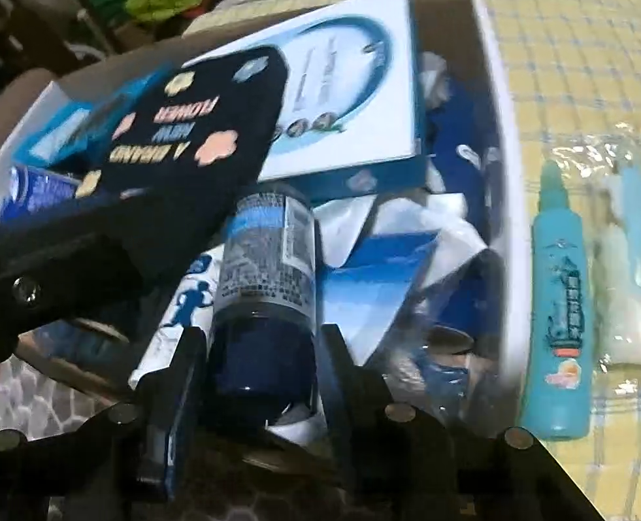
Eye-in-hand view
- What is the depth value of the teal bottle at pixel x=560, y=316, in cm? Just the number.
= 18.0
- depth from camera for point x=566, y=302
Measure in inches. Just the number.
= 7.2
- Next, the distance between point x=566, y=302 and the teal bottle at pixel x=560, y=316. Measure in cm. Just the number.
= 0.8
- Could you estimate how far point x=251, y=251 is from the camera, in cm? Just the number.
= 13.5
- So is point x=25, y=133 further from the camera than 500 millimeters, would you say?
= nope
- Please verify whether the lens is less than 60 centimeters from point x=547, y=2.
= yep
